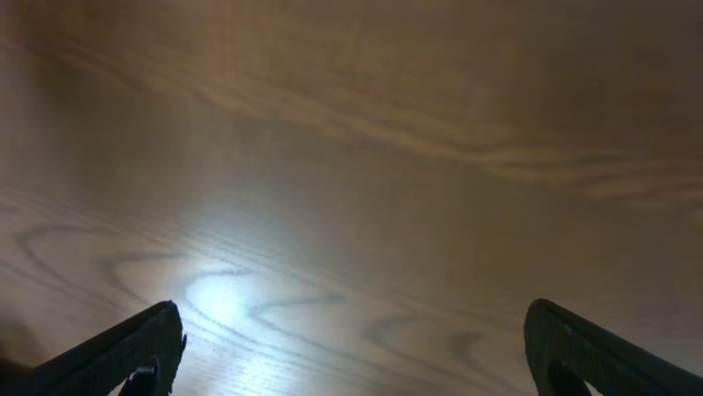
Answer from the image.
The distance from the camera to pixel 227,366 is 42.2 cm.
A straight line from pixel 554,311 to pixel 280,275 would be 36.2 cm long.
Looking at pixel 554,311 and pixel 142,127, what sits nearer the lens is pixel 554,311.
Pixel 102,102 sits 42.6 cm from the camera.
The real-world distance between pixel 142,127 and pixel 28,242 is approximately 20.5 cm.
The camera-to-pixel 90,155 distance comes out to 42.9 cm.
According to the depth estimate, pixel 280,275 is 41.6 cm from the camera.
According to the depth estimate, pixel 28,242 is 43.6 cm from the camera.
